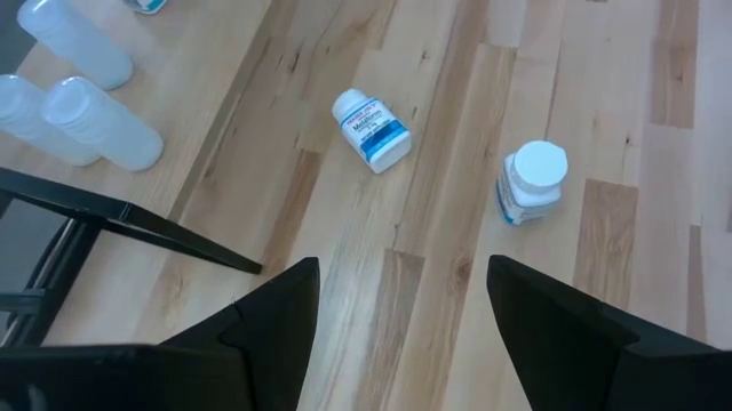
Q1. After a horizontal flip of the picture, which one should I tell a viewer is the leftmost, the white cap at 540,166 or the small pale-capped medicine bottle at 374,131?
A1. the white cap

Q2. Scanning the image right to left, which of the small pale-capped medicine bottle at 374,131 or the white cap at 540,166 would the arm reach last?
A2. the small pale-capped medicine bottle

